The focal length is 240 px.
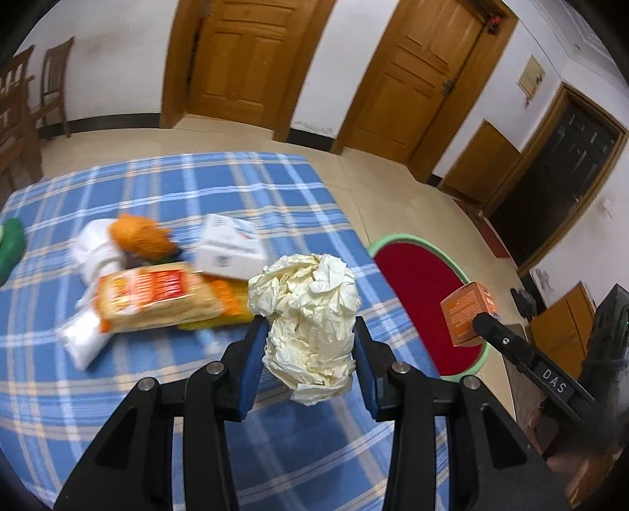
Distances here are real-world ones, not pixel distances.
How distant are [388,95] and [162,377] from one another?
217.8 cm

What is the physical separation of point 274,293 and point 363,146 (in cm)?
218.6

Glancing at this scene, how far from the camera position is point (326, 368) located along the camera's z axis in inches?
3.73

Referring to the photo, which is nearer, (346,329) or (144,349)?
(346,329)

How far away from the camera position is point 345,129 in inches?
64.07

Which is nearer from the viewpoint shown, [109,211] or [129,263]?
[129,263]

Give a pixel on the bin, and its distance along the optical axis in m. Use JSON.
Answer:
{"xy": [417, 275], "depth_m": 0.369}

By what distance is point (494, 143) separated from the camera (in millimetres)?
1631

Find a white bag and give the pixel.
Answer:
(94, 248)

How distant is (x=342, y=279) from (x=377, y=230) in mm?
1266

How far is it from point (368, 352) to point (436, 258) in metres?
0.36

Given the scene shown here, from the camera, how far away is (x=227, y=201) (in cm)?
26.8

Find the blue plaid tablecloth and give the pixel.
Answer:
(118, 393)

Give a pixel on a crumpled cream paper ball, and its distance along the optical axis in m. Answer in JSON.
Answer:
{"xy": [309, 315], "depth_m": 0.096}

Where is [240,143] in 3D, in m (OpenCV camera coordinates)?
(-0.491, -0.796, 1.462)

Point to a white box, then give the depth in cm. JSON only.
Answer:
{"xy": [230, 248], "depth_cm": 15.6}

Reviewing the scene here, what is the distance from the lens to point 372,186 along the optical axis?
1620 mm

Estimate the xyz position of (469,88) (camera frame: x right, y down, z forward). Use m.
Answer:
(1.325, -1.448, 1.317)

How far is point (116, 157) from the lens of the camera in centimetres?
103.5

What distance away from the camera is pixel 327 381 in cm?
9.3

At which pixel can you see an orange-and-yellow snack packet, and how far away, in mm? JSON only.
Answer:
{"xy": [157, 299], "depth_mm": 124}

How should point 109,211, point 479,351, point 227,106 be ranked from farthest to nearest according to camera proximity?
point 227,106
point 479,351
point 109,211

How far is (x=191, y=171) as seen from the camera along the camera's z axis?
285 millimetres
